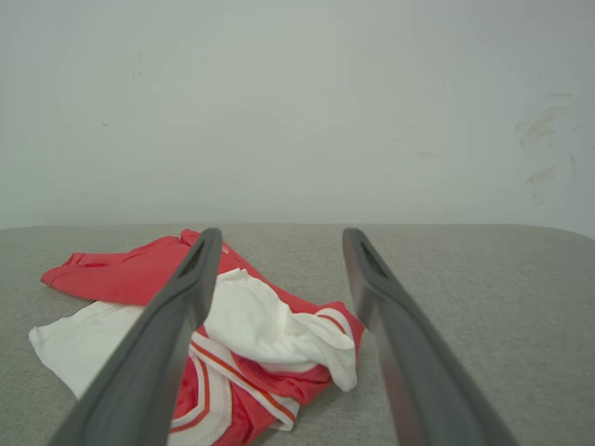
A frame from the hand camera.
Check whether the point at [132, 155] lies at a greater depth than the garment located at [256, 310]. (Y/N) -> Y
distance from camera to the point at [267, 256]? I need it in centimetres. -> 39.0 centimetres
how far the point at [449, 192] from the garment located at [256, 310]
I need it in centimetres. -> 52.3 centimetres
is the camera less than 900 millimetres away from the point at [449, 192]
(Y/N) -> Y
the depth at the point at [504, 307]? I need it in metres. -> 0.294 metres
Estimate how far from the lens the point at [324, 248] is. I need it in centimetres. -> 40.4 centimetres
